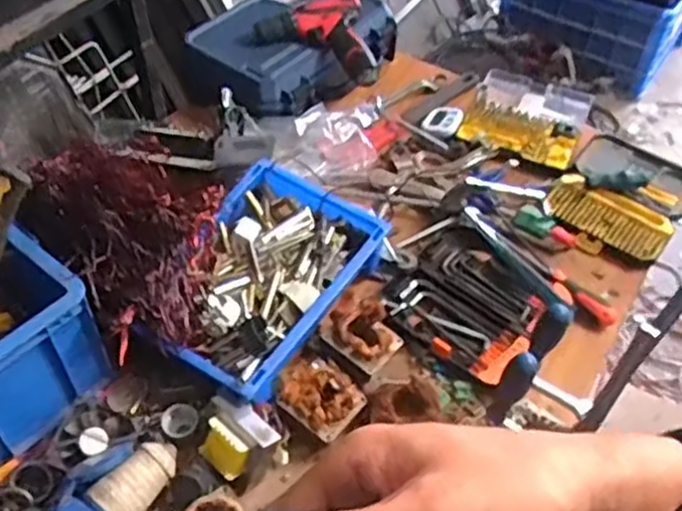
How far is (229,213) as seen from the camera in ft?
3.221

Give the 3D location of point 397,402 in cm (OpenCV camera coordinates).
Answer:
(6.8, 17.5, 86.6)

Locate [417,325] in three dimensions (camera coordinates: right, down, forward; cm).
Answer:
(10.3, 9.4, 97.5)

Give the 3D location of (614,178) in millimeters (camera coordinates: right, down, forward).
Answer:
(424, -119, 1131)

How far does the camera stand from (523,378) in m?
0.768

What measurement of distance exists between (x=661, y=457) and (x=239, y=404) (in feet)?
2.045

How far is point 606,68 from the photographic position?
8.832ft

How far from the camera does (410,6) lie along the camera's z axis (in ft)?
8.773

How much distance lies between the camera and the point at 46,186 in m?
0.867

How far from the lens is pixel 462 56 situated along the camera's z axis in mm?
2707

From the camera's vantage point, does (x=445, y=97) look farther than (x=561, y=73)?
No

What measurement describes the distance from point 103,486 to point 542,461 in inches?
24.20

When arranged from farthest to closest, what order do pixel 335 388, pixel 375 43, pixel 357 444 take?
pixel 375 43 > pixel 335 388 > pixel 357 444

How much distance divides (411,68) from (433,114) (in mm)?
195

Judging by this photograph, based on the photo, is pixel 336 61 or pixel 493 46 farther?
pixel 493 46

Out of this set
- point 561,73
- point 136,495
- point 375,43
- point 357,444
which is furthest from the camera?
point 561,73

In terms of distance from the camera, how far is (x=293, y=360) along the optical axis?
90.8 cm

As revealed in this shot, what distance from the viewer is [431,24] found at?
107.58 inches

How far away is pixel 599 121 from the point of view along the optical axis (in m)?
2.689

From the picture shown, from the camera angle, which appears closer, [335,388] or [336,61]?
[335,388]

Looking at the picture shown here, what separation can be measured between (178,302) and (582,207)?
2.111 feet

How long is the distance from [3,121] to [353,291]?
2.897 ft

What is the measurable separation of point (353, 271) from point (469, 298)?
0.176m
